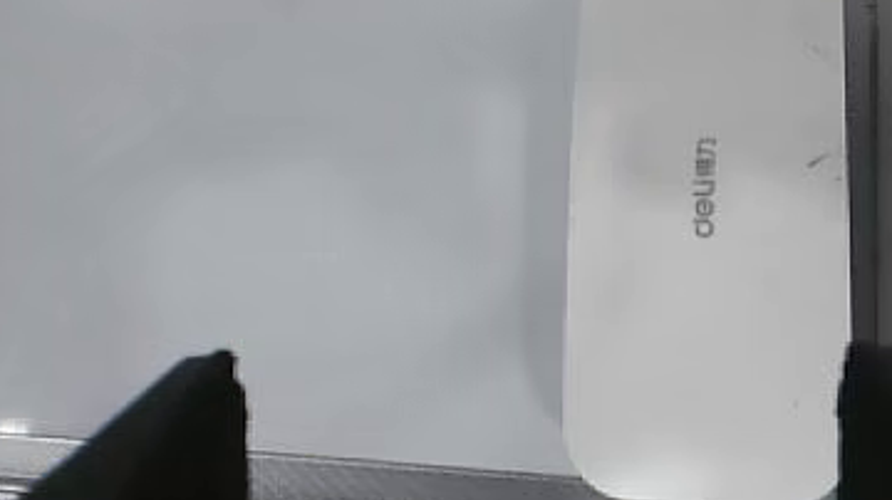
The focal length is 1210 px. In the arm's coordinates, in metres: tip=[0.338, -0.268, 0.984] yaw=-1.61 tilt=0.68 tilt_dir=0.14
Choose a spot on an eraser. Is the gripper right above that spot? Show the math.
Eraser: pixel (714, 221)
Where the gripper would land: (624, 452)
Error right in the picture: about 0.021 m
Error up in the picture: about 0.049 m
Picture right, in the arm's axes = (cos(yaw), sin(yaw)) = (cos(-1.61), sin(-1.61)) = (-0.039, -0.999)
Picture up, in the arm's axes = (-sin(yaw), cos(yaw)) = (0.999, -0.039)
Move = error right * picture right + error up * picture up = 0.021 * (-0.039, -0.999) + 0.049 * (0.999, -0.039) = (0.048, -0.023) m
Target = tip + move = (0.338, -0.268) + (0.048, -0.023) = (0.386, -0.291) m
Length of the move = sqrt(0.048^2 + (-0.023)^2) = 0.053 m
Lined up (within 0.02 m)? 0.053 >= 0.02, so no
